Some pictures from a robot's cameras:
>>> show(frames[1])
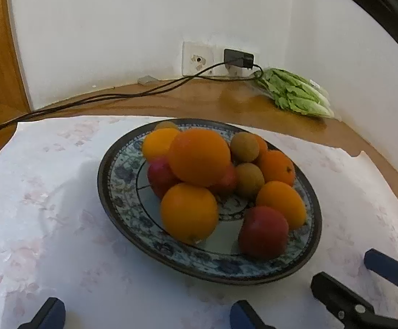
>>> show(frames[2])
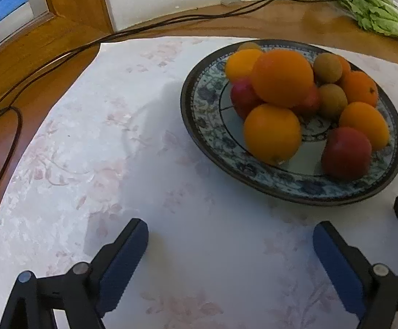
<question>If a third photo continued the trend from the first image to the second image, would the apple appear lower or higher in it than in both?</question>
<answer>higher</answer>
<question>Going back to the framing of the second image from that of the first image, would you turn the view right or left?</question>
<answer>left</answer>
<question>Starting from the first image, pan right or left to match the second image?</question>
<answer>left</answer>
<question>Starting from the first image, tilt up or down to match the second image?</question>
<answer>down</answer>
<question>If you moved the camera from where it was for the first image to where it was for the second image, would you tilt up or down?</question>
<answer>down</answer>
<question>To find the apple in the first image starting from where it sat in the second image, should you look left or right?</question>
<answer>left</answer>
